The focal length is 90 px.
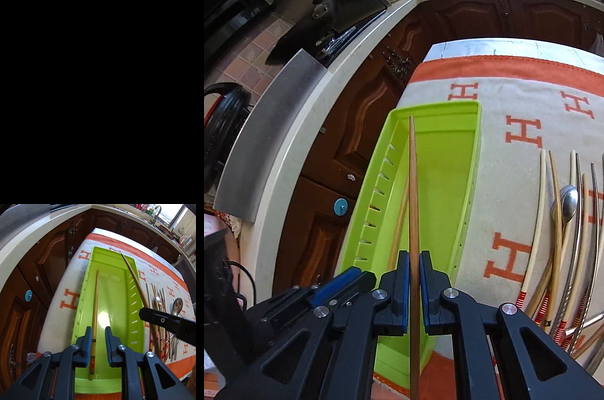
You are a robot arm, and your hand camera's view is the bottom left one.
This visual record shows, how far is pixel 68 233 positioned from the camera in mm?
381

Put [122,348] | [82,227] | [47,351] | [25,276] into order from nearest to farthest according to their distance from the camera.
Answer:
[122,348] < [47,351] < [25,276] < [82,227]

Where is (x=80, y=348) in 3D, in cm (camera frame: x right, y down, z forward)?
(-1.6, 4.2, 7.5)

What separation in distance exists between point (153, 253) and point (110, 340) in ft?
1.835

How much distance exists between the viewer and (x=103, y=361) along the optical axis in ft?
0.483

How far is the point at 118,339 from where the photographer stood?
0.301 ft

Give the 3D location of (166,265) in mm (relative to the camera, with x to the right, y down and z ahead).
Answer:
(413, -227, 414)

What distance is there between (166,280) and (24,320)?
57.7 cm

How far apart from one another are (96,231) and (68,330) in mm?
436

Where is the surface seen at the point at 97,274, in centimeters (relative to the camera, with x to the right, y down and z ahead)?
(0.0, -6.7, 22.3)

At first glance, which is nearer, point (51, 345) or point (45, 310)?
point (51, 345)

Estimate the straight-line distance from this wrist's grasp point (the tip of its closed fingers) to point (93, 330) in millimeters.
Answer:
42

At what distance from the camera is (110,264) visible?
24.9 cm

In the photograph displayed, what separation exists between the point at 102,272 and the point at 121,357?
207 mm

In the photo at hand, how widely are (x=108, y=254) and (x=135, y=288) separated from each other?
11.4cm

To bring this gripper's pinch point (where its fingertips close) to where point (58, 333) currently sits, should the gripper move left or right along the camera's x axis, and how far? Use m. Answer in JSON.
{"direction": "left", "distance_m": 0.071}

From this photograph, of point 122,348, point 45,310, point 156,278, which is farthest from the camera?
point 45,310

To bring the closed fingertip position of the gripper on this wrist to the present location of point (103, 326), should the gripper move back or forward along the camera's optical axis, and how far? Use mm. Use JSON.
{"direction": "forward", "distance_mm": 48}

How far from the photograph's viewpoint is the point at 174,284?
33.5 cm

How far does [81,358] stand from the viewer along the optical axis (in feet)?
0.216

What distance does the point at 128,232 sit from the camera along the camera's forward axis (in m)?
0.671

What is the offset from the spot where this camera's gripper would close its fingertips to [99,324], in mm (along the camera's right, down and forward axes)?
(4, 4, 47)

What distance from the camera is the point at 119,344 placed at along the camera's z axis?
0.268 feet

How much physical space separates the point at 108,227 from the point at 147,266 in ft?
2.207

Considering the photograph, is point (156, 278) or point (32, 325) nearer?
point (32, 325)

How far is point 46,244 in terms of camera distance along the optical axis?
0.805 ft

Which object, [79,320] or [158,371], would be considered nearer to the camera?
[158,371]
